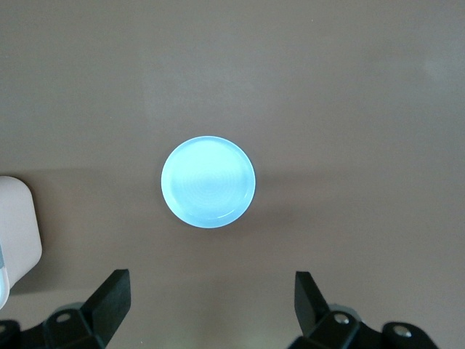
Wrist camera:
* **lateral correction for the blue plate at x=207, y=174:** left
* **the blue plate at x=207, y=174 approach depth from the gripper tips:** 41 cm
